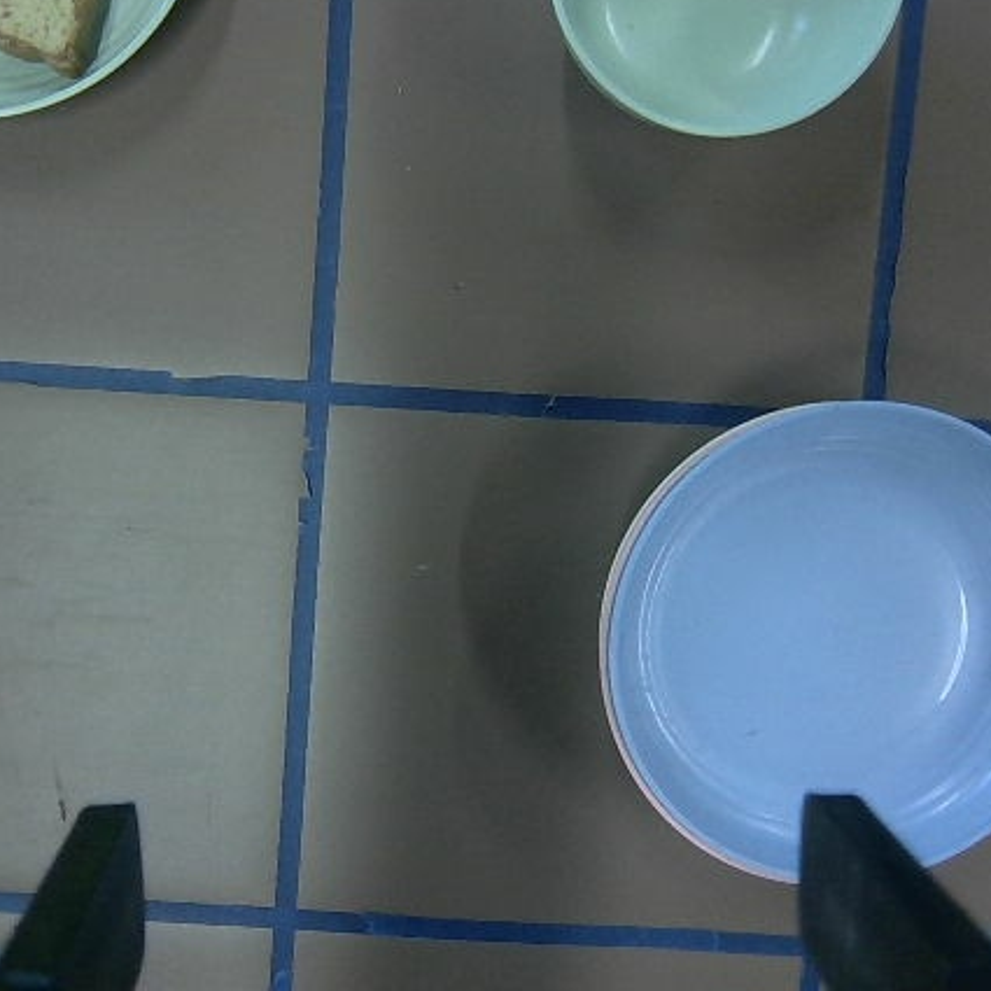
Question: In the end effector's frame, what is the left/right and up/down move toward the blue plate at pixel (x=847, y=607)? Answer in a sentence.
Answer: The gripper should go 7.6 inches to the right and 2.0 inches down.

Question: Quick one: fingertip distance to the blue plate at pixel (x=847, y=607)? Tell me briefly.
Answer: The gap is 14.5 inches.

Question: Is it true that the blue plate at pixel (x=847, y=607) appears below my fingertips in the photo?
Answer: No.

